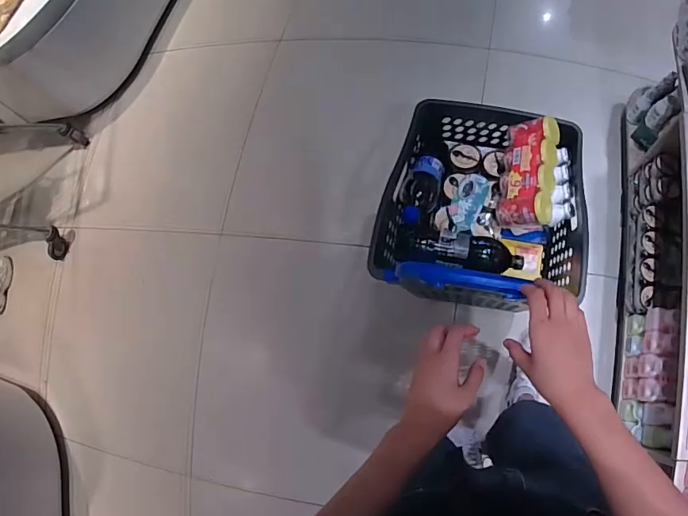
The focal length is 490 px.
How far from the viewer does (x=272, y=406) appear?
144.3 centimetres

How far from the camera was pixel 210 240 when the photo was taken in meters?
1.634

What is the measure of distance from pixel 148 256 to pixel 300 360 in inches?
26.93

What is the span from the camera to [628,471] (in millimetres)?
345

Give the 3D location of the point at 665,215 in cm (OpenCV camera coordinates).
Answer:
(84.3, -14.0, 110.2)

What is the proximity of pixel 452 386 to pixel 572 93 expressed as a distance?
4.495 feet

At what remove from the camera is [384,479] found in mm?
425

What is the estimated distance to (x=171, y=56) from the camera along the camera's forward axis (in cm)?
186.1

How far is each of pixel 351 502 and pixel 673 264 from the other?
111.9 centimetres

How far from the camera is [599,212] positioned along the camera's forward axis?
139.3cm

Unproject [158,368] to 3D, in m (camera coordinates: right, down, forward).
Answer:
(-0.648, 0.343, 1.553)

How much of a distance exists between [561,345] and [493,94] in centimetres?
129.6

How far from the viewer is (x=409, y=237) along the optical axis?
3.100 ft

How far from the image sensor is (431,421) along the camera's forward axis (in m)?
0.464

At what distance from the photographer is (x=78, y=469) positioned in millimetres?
1520

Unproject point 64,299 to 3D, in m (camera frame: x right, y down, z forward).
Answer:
(-1.126, 0.114, 1.701)
